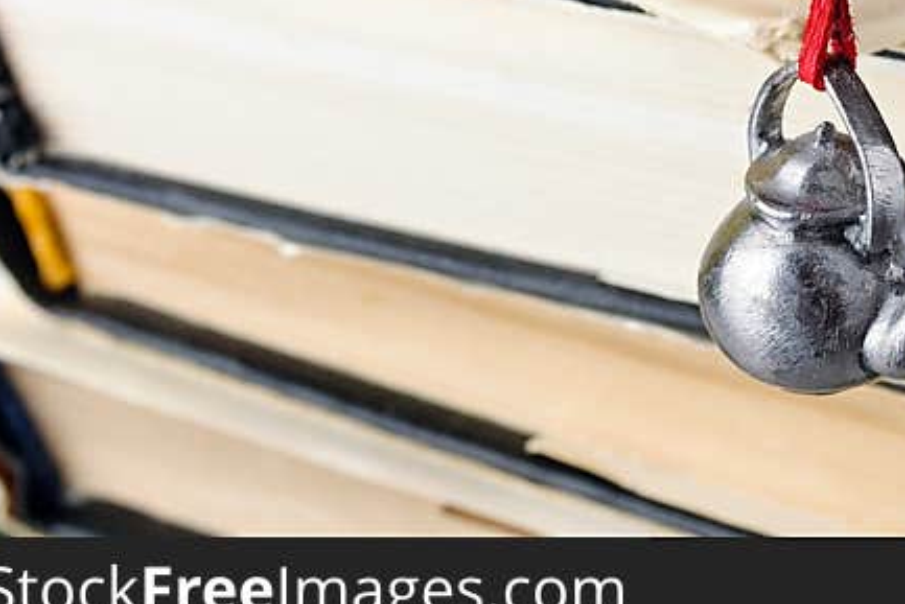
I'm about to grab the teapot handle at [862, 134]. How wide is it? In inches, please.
Approximately 0.5 in
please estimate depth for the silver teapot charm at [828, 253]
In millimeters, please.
Approximately 260 mm
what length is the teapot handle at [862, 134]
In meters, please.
Approximately 0.017 m
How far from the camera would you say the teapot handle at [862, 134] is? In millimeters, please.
Approximately 262 mm
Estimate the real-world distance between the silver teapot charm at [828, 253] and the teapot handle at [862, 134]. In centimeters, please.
Approximately 1.1 cm
